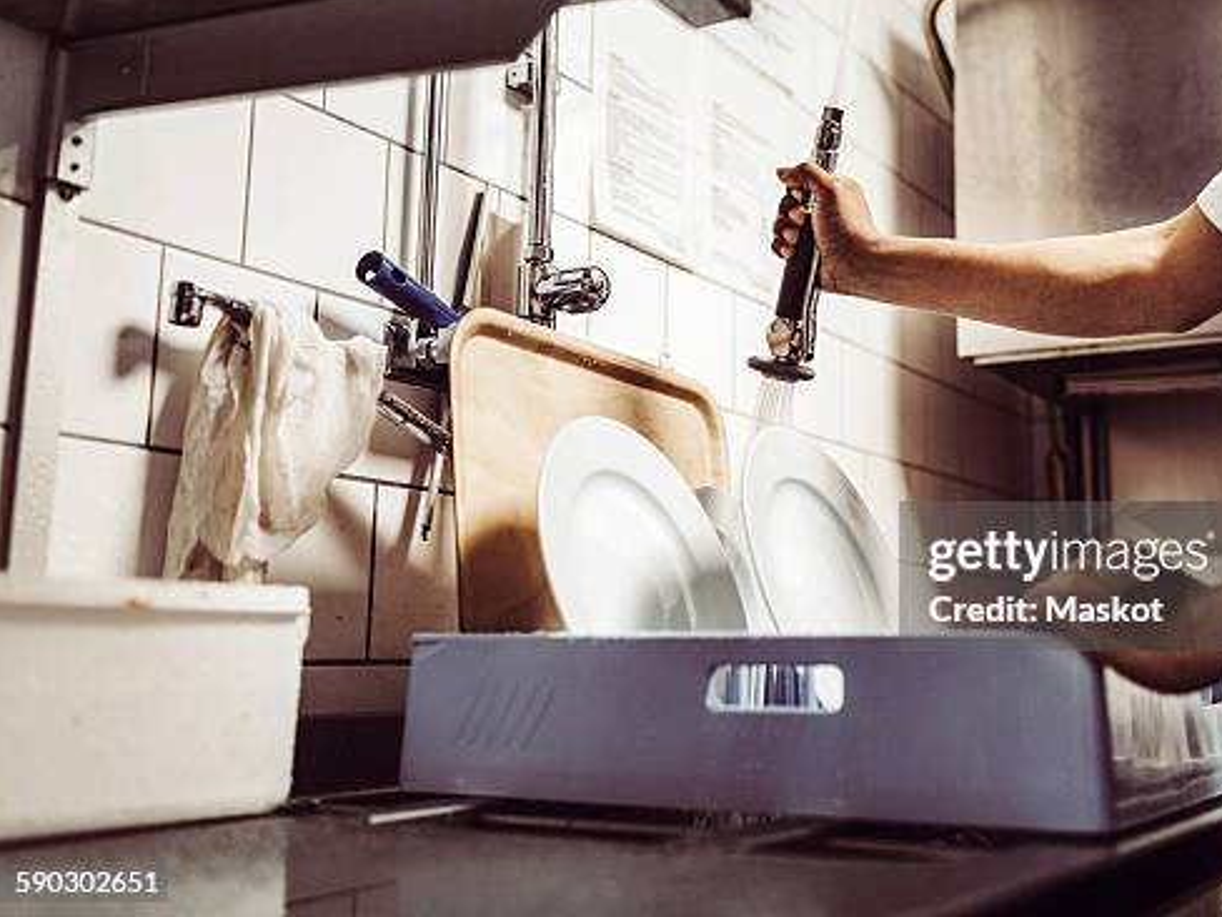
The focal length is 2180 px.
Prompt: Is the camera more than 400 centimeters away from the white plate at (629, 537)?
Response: no

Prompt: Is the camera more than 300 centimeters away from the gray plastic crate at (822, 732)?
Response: no

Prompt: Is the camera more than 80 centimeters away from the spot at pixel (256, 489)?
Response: yes

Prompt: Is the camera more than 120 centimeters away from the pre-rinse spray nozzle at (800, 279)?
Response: yes

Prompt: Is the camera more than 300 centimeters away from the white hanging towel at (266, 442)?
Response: no

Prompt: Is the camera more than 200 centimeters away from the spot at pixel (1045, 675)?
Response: no

